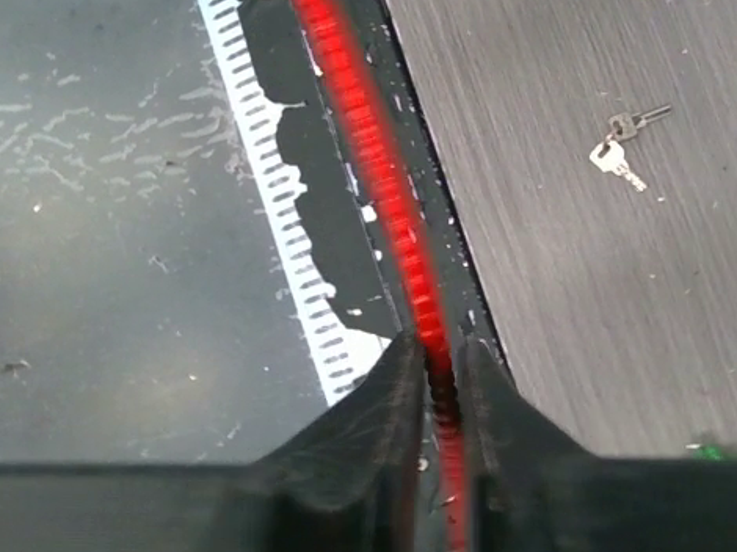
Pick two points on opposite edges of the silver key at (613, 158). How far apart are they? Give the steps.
Physical size ≈ 3.7 cm
Opposite edges: (595, 145), (642, 180)
Size in pixels = sqrt((642 - 595)^2 + (180 - 145)^2) = 59 px
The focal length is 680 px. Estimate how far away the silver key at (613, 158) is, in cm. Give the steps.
Depth = focal length * physical size / size in pixels = 680 * 3.7 / 59 = 42.6 cm
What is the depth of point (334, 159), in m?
0.475
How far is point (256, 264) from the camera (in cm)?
48.8
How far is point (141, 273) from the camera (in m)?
0.507
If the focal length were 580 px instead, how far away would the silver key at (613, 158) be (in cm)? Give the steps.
Depth = focal length * physical size / size in pixels = 580 * 3.7 / 59 = 36.4 cm
